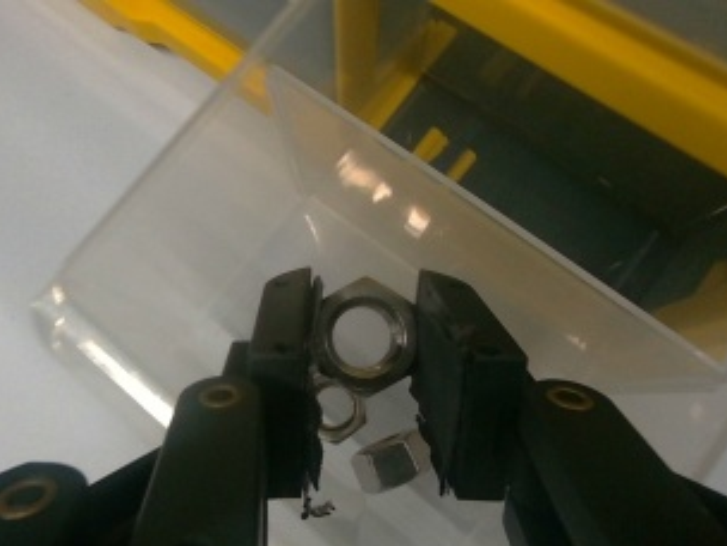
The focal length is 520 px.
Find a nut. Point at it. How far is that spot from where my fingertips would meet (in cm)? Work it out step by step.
Where the fingertips would meet: at (353, 317), depth ≈ 11.2 cm
Nut: at (388, 460), depth ≈ 14.6 cm
Ahead = object depth − fingertip depth = 14.6 − 11.2 = 3.4 cm
Right of the fingertips ≈ 1.3 cm
Down from the fingertips ≈ 4.2 cm
Total distance = √(ahead² + right² + down²) = √(3.4² + 1.3² + 4.2²) = 5.6 cm
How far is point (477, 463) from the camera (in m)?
0.08
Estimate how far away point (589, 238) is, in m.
0.18
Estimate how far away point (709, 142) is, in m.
0.09
